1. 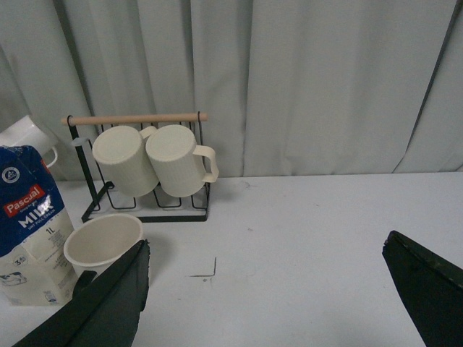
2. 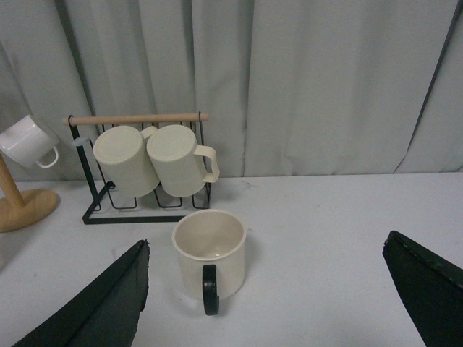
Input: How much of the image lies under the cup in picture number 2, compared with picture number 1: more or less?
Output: less
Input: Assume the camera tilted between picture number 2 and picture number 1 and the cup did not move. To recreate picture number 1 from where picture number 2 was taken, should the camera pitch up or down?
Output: down
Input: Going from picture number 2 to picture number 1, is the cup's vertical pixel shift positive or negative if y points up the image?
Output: positive
